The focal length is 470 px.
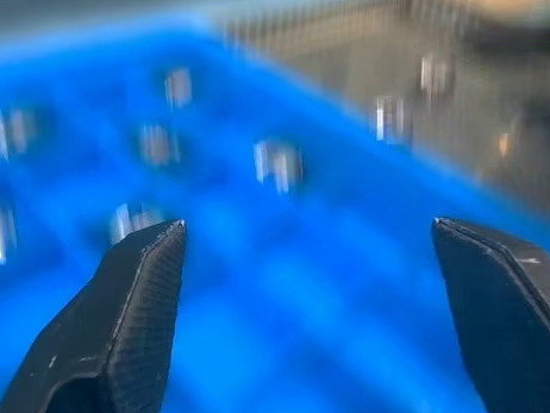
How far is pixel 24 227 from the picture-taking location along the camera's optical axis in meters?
0.20

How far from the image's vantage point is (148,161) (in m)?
0.25

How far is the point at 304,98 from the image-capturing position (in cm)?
28.2

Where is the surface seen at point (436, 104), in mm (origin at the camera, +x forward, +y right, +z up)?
(415, 143, 91)

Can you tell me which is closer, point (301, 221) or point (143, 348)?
point (143, 348)

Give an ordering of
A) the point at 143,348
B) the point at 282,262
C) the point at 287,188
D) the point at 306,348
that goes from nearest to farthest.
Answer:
the point at 143,348, the point at 306,348, the point at 282,262, the point at 287,188

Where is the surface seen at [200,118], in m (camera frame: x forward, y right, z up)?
(0.291, -0.047, 0.055)

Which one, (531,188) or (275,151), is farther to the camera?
(531,188)

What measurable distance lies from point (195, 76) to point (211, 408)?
0.758 feet

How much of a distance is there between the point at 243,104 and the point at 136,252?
24.2cm

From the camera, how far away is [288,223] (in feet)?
0.77

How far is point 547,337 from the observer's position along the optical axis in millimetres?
65

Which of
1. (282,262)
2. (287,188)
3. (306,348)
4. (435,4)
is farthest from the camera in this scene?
(435,4)

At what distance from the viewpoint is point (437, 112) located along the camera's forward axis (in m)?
0.40

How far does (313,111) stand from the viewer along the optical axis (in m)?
0.28

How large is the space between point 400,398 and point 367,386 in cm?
1.3

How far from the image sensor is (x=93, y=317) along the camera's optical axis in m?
0.07

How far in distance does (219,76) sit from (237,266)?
6.21 inches

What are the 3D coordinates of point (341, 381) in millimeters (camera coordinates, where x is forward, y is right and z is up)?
(182, 25, -67)

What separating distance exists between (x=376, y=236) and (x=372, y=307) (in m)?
0.05

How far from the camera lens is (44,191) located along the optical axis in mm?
221

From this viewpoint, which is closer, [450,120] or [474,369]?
[474,369]

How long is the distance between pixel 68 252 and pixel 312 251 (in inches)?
4.34
